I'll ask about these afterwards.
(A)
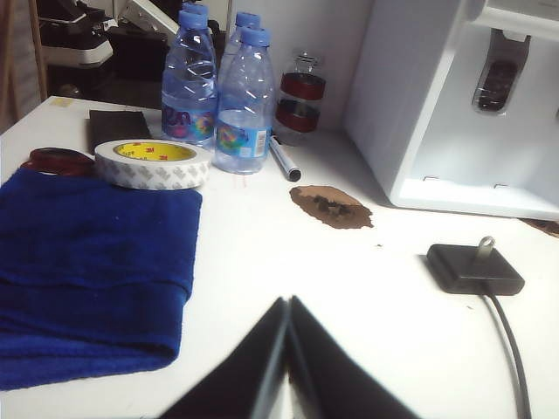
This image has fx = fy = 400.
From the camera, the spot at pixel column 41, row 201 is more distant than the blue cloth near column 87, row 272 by 6 centimeters.
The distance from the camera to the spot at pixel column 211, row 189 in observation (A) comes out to 45 centimeters.
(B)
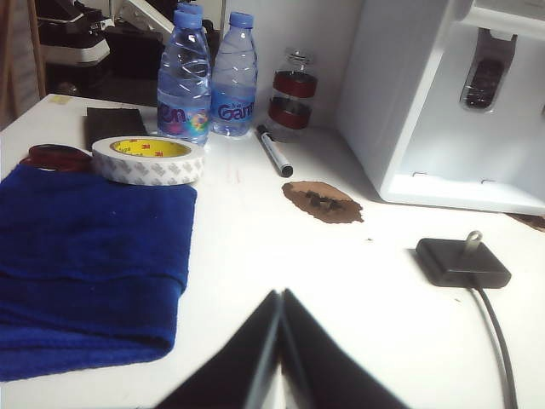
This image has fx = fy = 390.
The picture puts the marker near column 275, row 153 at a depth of 52 centimeters.
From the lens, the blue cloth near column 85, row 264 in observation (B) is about 27 centimeters away.
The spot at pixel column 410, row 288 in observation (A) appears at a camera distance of 36 centimeters.
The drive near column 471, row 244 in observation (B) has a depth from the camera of 37 centimeters.
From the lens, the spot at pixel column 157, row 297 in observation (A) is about 27 centimeters away.
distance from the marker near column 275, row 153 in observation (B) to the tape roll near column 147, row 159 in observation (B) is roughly 19 centimeters
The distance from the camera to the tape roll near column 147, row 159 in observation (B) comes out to 38 centimeters.
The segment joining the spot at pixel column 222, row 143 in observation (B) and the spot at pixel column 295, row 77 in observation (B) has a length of 14 centimeters.
